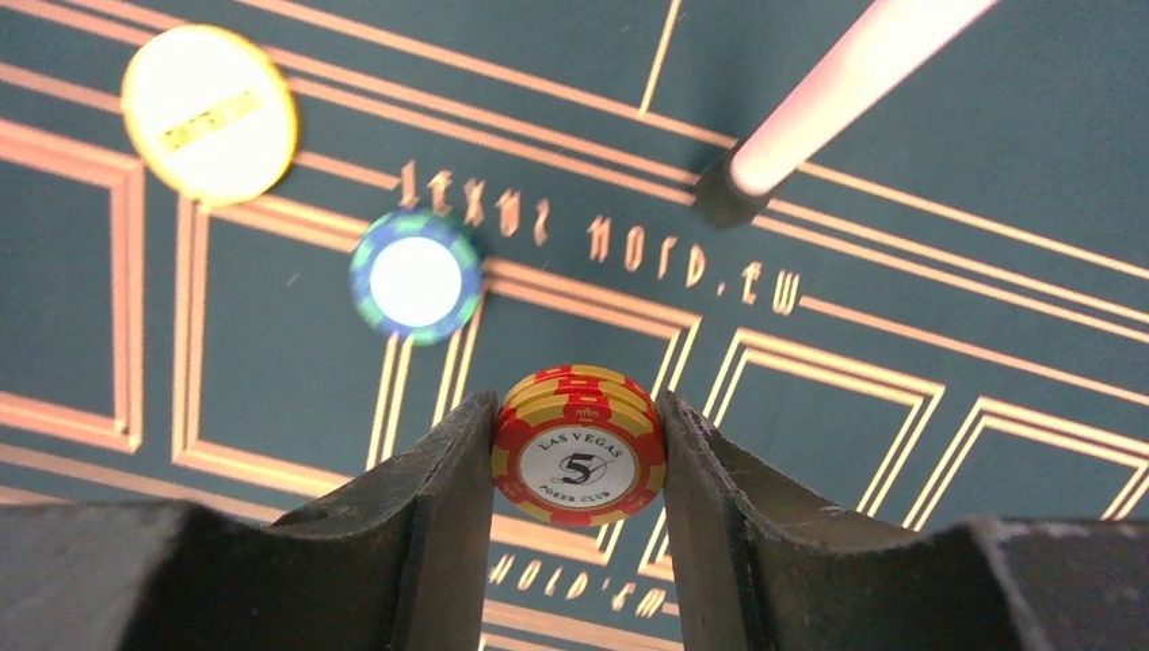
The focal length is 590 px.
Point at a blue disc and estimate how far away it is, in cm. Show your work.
Pixel: (416, 261)
Edges: (353, 256), (480, 295)
Span in the image = sqrt((480 - 353)^2 + (295 - 256)^2) = 133 px
True span ≈ 4.0 cm
Distance from the camera = focal length * true span / span in the image = 590 * 4.0 / 133 = 17.7 cm
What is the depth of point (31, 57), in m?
0.169
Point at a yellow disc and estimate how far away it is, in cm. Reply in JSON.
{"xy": [209, 107], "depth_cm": 16.9}
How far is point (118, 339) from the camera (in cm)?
20.1
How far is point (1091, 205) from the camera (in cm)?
18.0
